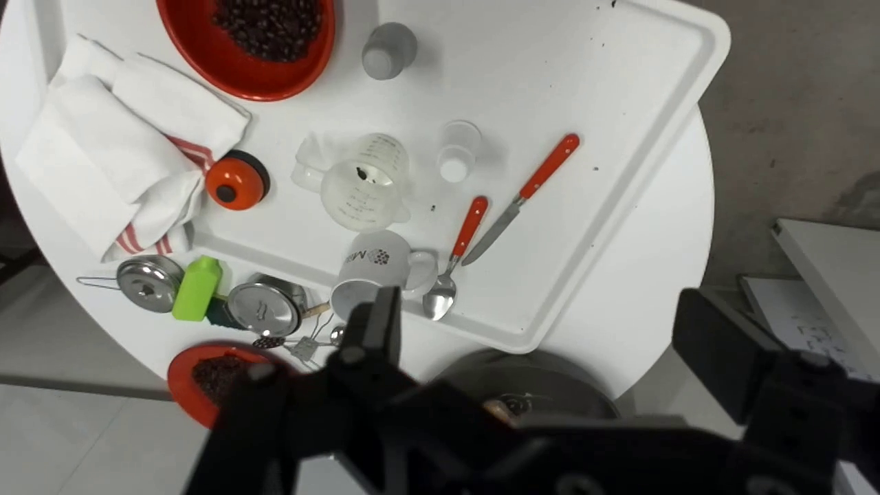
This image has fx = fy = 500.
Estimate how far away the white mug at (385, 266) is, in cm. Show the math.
Physical span ≈ 12.1 cm
Opposite edges: (336, 283), (426, 252)
Span in the image = √((426 - 336)² + (283 - 252)²) = 95 px
Depth = focal length × physical span / span in the image = 500 × 12.1 / 95 = 63.7 cm
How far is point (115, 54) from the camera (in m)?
0.54
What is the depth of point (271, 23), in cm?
47.7
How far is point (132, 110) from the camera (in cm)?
56.0
